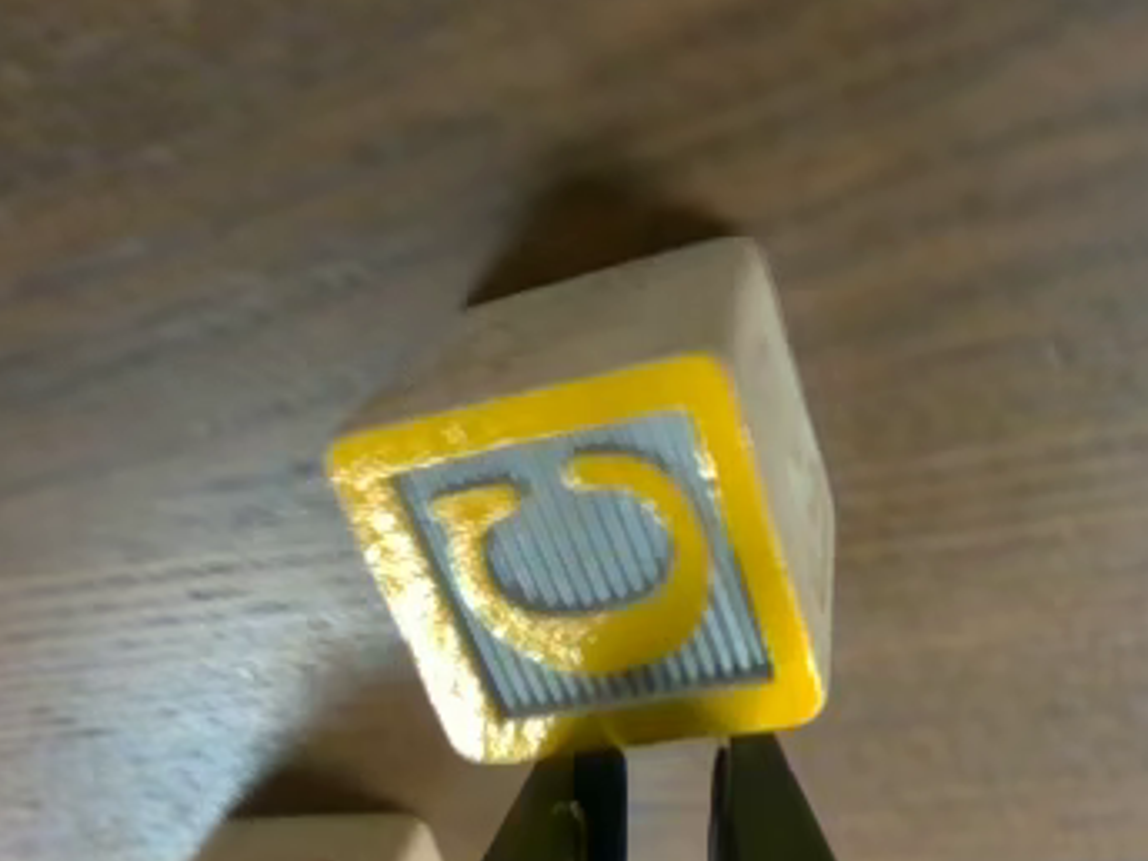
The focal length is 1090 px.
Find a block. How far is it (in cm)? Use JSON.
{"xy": [579, 475], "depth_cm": 7.6}
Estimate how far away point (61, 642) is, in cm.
13.2
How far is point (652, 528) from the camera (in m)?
0.076
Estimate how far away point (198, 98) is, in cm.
10.1
